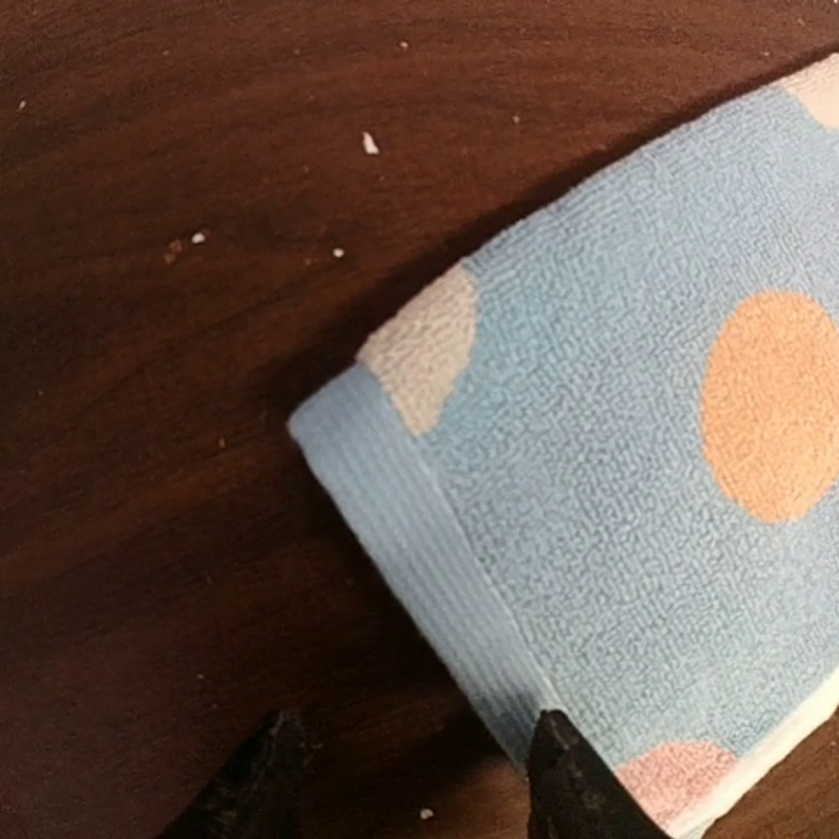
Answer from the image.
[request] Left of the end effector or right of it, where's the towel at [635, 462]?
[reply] To reach the towel at [635, 462], the hand has to go right.
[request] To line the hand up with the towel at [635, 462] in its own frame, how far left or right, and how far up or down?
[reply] In gripper coordinates, pointing the fingers straight at the towel at [635, 462] calls for a shift of 1.5 inches to the right and 1.6 inches up.
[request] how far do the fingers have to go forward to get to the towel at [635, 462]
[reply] Depth-wise, along the approach, the towel at [635, 462] lies in front of the fingers by 1.0 inches.
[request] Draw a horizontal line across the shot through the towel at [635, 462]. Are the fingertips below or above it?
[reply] In the shot, the fingertips are below the towel at [635, 462].
